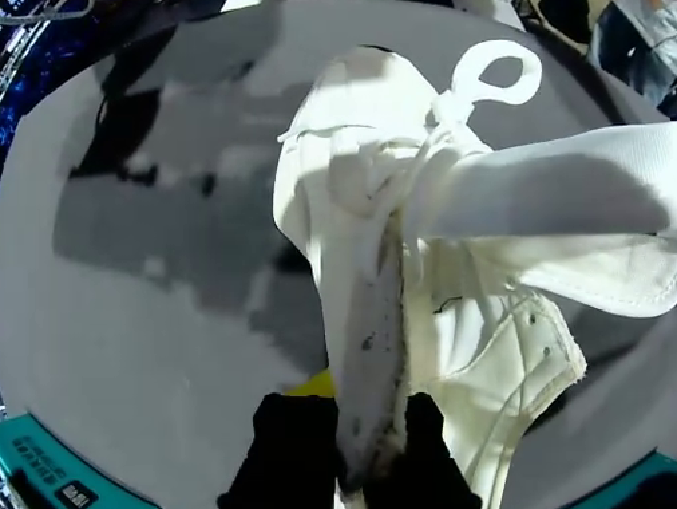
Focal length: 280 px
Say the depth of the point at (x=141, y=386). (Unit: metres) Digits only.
0.197
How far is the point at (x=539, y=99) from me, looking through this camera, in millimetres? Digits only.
206
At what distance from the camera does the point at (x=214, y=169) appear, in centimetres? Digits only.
21.3
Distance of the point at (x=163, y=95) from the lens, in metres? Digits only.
0.228
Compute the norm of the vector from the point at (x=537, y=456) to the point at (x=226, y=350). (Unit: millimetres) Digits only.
303
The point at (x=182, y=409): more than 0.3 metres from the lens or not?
no
